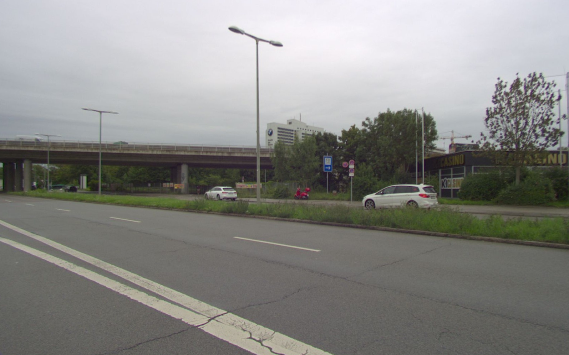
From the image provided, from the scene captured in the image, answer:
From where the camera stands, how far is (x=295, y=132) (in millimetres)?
38009

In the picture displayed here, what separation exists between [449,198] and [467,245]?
12.6 meters

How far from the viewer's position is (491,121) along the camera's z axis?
1036 inches

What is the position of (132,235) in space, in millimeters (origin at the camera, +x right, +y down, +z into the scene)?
(-4392, 1635, 10145)

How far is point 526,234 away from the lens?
8.43 metres

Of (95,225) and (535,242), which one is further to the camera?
(95,225)

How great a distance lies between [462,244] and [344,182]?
122 ft

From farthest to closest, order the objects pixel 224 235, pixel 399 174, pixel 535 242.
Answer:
pixel 399 174 > pixel 224 235 > pixel 535 242

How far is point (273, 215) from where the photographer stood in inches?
558

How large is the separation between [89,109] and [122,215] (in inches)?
838

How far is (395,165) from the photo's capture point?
124 feet

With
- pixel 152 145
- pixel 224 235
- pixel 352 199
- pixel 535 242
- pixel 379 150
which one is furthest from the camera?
pixel 152 145

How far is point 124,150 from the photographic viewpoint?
194 feet

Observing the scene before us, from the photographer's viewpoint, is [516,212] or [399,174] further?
[399,174]

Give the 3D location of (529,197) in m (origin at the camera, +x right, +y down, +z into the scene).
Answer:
(15.45, 1.25, 22.90)

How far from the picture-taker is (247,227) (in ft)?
39.5

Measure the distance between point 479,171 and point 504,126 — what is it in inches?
256

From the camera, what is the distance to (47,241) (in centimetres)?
911

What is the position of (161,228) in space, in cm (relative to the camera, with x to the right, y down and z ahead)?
(-411, 168, 1179)

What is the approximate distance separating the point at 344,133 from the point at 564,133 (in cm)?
2395

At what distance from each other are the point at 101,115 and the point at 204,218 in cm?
2461

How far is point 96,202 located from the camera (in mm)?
27424

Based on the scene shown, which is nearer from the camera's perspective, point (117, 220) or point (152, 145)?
point (117, 220)
